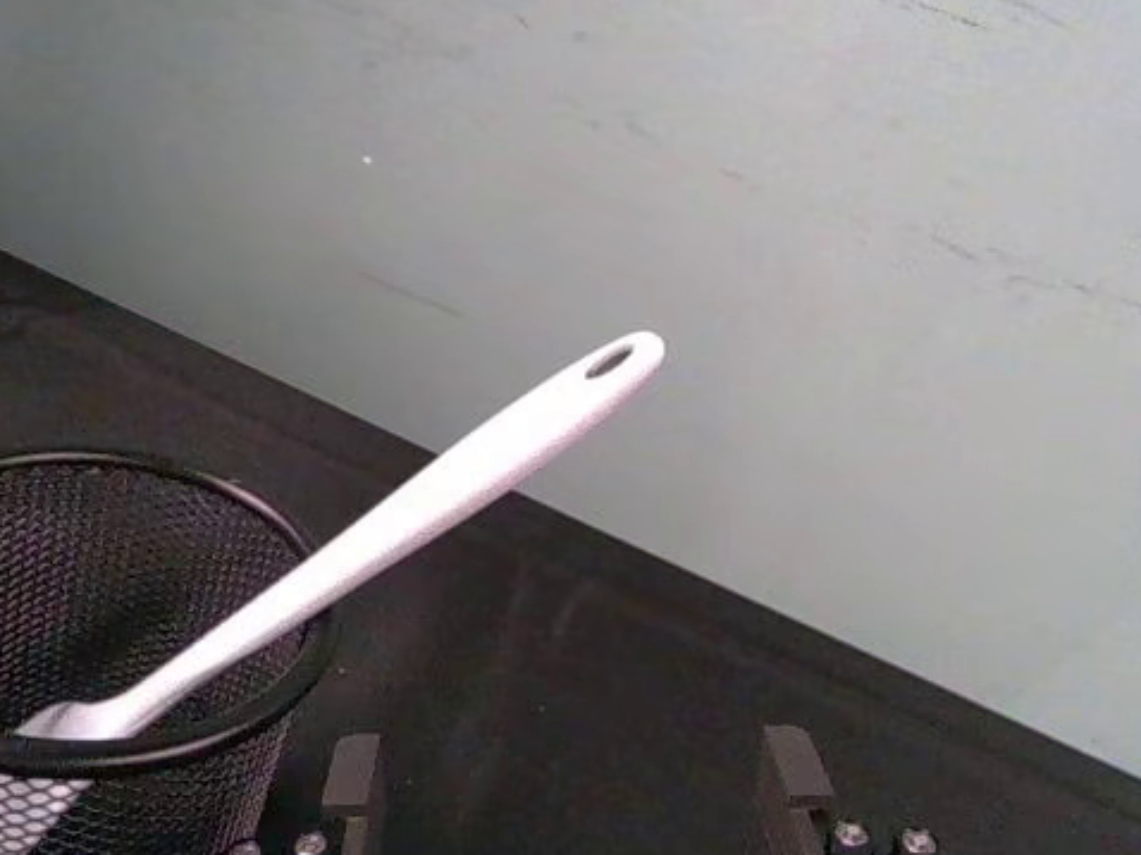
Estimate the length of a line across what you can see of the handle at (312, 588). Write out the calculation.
True size ≈ 13.4 cm
Opposite edges: (121, 727), (659, 338)
Size in the image = √((659 − 121)² + (727 − 338)²) = 664 px
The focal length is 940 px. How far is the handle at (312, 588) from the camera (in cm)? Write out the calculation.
Depth = focal length × true size / size in the image = 940 × 13.4 / 664 = 19.0 cm
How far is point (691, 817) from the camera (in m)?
0.31
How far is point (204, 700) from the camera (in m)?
0.20
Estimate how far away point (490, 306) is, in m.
0.75
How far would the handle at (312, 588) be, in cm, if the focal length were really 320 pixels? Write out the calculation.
Depth = focal length × true size / size in the image = 320 × 13.4 / 664 = 6.5 cm
